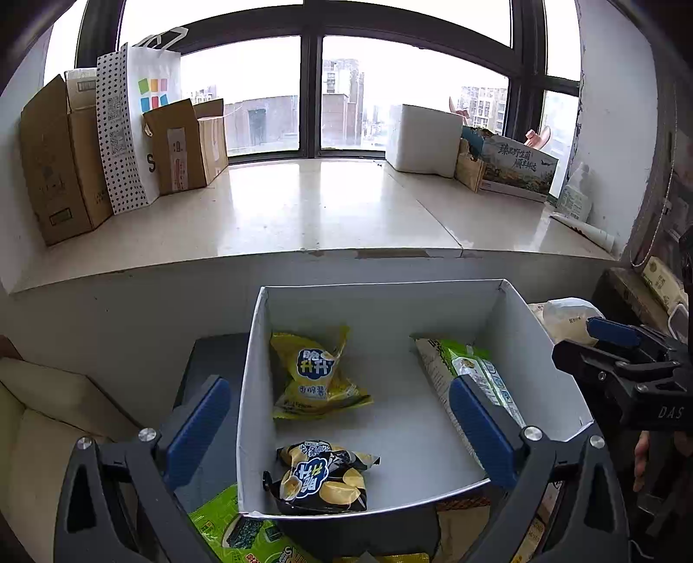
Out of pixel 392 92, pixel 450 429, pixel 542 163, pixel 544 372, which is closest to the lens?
pixel 544 372

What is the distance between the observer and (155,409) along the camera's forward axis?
1.613 feet

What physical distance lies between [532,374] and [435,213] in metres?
0.288

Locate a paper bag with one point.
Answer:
(134, 121)

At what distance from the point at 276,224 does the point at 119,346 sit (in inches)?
13.90

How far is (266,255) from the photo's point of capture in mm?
287

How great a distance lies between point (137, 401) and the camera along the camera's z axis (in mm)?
465

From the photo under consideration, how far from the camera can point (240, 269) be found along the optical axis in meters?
0.292

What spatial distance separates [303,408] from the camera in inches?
10.11

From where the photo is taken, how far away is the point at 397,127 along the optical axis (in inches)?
21.14

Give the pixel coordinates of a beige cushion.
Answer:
[45,409]

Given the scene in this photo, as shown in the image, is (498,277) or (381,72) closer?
(498,277)

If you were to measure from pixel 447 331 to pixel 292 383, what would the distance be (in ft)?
0.663

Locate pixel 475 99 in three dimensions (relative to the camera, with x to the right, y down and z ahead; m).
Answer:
(0.453, -0.679, 0.621)

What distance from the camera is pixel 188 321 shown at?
1.077ft

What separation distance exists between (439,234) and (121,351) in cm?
56.1

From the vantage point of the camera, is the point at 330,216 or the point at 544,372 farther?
the point at 330,216

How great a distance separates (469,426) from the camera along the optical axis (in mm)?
86

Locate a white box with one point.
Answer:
(468, 295)

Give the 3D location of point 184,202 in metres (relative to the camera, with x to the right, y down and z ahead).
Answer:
(-0.307, -0.192, 0.430)

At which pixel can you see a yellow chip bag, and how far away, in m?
[316,377], 0.249 m

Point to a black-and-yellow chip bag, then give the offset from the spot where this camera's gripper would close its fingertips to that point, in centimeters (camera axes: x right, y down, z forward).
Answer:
(323,477), offset (-1.4, 9.7, 3.6)
